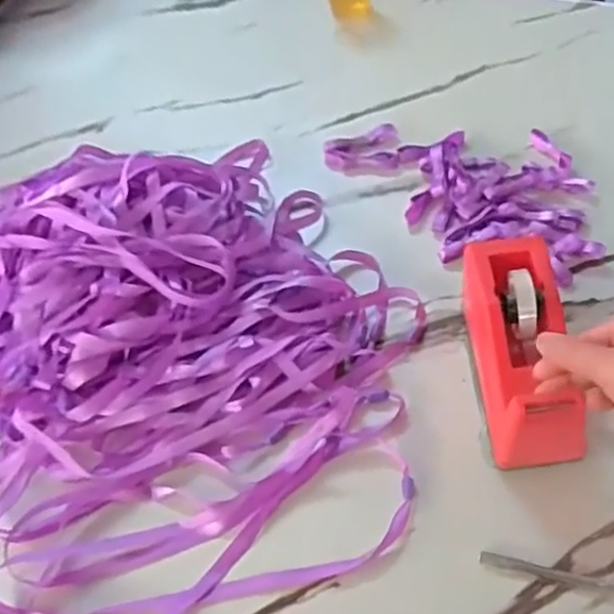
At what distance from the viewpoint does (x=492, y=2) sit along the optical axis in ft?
2.608

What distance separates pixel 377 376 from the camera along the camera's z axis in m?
0.477

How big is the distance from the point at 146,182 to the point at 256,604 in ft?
1.130

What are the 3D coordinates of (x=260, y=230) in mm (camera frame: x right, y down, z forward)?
(-31, -57, 562)

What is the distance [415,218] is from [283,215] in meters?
0.115

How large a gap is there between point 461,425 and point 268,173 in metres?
0.315

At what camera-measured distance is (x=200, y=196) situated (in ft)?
1.875

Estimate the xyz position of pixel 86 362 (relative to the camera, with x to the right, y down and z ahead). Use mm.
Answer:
(-144, 43, 486)

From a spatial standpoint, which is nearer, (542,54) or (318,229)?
(318,229)

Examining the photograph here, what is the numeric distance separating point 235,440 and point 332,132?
34.3 centimetres

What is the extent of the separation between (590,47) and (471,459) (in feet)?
1.712

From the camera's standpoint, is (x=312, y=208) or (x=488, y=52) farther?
(x=488, y=52)

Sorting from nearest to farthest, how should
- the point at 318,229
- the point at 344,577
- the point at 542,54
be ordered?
the point at 344,577, the point at 318,229, the point at 542,54

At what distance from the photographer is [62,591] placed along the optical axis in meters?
0.413

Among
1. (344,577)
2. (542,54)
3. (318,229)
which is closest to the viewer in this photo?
(344,577)

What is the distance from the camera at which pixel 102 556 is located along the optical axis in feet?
1.400

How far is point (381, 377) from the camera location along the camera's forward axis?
477 millimetres

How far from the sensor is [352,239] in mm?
582

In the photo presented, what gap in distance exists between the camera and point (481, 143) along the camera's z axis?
0.632 m

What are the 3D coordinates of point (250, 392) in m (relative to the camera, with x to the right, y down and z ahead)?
(-0.035, 0.062, 0.466)

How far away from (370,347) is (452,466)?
4.57 inches

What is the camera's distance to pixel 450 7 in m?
0.803

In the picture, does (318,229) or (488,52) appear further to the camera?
(488,52)
